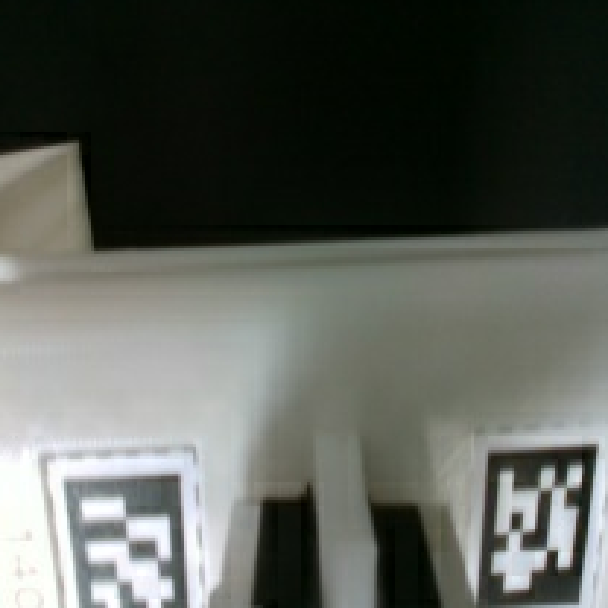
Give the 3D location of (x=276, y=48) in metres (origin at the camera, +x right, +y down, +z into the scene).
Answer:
(-0.008, -0.040, 0.128)

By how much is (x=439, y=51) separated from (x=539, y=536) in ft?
0.26

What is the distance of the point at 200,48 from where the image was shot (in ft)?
0.42

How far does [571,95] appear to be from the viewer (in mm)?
132

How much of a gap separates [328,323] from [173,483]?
0.103ft

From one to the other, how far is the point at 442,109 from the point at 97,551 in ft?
0.35

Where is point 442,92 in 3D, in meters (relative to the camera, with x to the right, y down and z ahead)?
(0.040, -0.034, 0.131)

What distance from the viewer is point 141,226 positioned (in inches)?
5.36

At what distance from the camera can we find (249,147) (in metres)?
0.13

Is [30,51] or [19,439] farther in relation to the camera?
[30,51]

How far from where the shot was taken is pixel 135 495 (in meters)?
0.08

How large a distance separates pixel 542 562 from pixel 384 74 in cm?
8.0

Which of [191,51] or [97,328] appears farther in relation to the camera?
[191,51]

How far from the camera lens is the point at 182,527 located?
82 mm

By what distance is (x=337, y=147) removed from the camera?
13.3 centimetres

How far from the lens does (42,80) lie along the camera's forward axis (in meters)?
0.13

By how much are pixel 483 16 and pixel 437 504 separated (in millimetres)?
83

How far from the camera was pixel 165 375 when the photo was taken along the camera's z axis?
0.08 m

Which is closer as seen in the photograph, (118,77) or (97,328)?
(97,328)

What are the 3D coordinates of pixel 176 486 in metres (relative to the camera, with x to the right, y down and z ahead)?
(-0.022, 0.018, 0.081)
